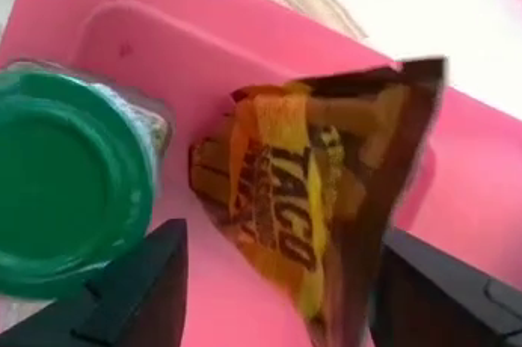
Shifting my gaze from the green-lidded jar to the brown packet at column 302, row 169 in this shot, do my eyes move left or right? Answer: Right.
Would telling the robot to swing its gripper rightward in the camera frame send it away from it or toward it, with respect to the green-lidded jar? Answer: Away from it.
To get rid of the part of the pink tray at column 127, row 14 with a single half-width crop, which side should I cut away, right or left? Answer: Left.
